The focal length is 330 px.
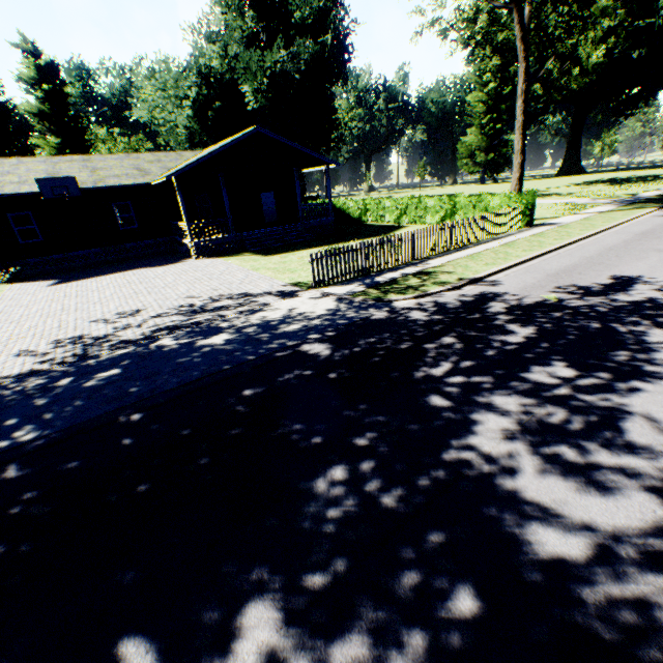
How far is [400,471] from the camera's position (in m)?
4.15

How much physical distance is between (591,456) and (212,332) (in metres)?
8.15

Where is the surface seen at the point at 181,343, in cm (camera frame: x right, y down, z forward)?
(-380, 30, 841)

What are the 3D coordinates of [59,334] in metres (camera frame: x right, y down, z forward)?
(-8.27, 0.08, 10.08)

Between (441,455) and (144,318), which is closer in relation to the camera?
(441,455)

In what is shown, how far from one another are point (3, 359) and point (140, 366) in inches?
176

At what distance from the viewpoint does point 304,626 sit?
280 centimetres

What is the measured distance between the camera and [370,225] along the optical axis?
1043 inches

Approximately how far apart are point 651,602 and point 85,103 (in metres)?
113

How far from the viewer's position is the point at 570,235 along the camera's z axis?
603 inches

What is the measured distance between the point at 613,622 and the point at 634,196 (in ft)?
114

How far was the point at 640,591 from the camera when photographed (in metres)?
2.80

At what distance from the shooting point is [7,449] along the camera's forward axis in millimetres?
5273

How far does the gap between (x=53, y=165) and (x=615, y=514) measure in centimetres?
2957

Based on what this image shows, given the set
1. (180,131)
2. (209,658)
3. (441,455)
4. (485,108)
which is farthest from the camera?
(485,108)

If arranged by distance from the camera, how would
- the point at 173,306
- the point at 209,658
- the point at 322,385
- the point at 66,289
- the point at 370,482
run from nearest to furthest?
the point at 209,658, the point at 370,482, the point at 322,385, the point at 173,306, the point at 66,289

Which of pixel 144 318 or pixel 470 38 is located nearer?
pixel 144 318

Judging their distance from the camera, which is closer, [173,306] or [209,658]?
[209,658]

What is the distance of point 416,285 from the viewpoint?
422 inches

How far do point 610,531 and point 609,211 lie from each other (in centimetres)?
2431

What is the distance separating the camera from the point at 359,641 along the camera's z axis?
8.75 feet

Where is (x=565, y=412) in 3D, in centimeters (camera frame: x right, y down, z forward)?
(340, 118, 483)

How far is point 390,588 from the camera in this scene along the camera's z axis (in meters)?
2.99
